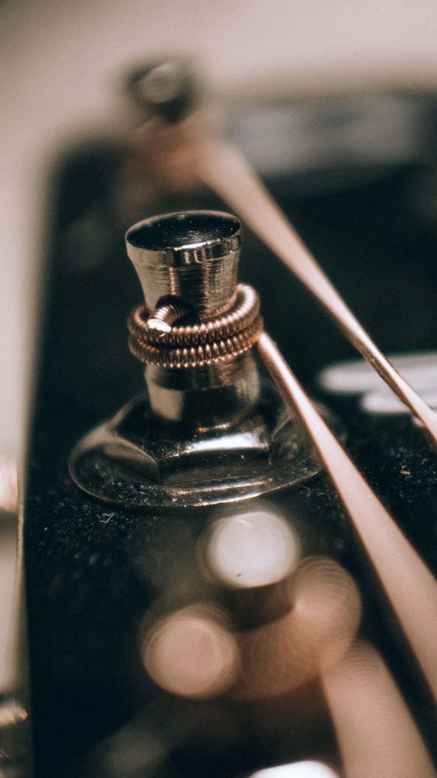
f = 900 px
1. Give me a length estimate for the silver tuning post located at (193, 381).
Approximately 1.8 cm.
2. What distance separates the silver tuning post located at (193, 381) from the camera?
Approximately 5.5 cm.
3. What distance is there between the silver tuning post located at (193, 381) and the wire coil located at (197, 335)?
Approximately 0.3 cm.
